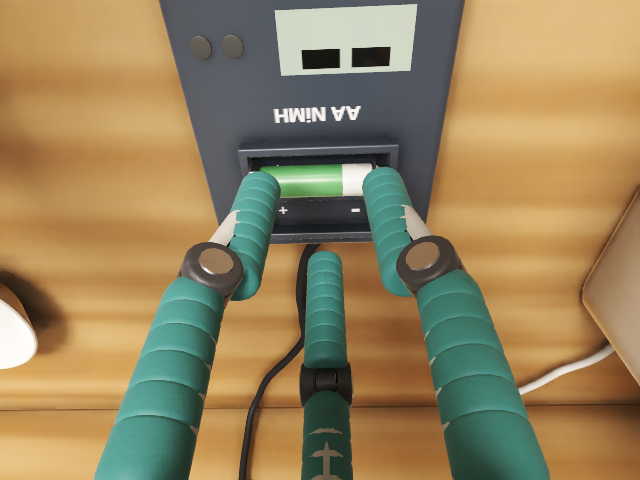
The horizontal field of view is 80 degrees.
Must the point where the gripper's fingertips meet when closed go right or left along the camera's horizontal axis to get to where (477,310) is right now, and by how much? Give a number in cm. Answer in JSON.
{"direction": "right", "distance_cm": 3.0}

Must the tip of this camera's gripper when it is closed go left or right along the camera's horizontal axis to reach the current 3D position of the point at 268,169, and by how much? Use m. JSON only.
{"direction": "left", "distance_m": 0.023}

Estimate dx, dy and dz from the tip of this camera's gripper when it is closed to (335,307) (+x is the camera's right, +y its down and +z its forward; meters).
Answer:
(0.004, 0.025, -0.001)

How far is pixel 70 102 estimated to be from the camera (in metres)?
0.180

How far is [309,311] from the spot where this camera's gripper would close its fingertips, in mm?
27

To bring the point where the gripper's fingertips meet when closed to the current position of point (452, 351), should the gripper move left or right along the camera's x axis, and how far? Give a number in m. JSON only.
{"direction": "right", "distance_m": 0.023}

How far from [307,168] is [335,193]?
1.6cm

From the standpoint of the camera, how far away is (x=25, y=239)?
234mm

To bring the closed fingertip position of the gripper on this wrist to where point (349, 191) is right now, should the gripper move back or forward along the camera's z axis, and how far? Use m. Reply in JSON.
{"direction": "forward", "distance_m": 0.035}

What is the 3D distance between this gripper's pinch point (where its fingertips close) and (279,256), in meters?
0.115

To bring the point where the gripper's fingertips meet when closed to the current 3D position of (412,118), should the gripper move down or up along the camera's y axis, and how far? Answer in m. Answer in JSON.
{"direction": "up", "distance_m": 0.049}

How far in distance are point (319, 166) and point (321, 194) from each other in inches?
0.48

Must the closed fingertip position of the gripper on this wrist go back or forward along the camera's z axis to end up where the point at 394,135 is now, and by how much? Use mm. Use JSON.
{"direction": "forward", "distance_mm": 34}

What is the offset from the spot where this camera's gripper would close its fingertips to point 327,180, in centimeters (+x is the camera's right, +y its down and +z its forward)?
(0.2, -2.3, 3.2)

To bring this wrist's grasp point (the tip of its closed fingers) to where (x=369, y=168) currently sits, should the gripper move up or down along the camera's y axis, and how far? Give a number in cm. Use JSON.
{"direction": "up", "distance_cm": 2.9}

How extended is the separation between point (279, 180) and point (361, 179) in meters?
0.035

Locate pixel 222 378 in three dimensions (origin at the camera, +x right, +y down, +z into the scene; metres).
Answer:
(-0.086, 0.122, 0.335)

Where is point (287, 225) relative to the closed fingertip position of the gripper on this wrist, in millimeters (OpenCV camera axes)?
(-18, -5, 64)

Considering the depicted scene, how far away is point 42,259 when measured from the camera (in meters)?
0.245

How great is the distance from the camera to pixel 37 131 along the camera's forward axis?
189 mm
